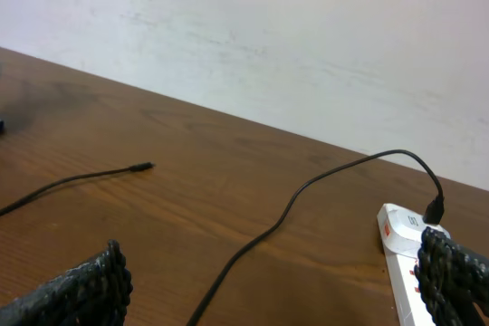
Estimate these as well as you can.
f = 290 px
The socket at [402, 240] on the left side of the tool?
no

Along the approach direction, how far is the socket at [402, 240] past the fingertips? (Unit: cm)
18.6cm along the approach axis.

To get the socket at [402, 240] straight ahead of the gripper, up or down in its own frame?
It's down in the gripper's frame.

